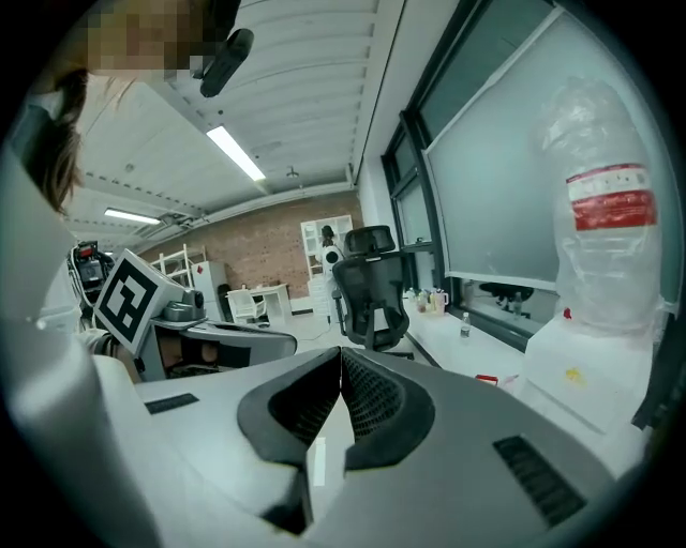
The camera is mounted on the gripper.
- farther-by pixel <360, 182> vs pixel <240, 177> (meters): 0.59
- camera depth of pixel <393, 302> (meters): 1.11
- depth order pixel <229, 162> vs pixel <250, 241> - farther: pixel <250, 241>
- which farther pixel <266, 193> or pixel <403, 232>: pixel <266, 193>
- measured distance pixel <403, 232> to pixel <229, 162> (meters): 2.83
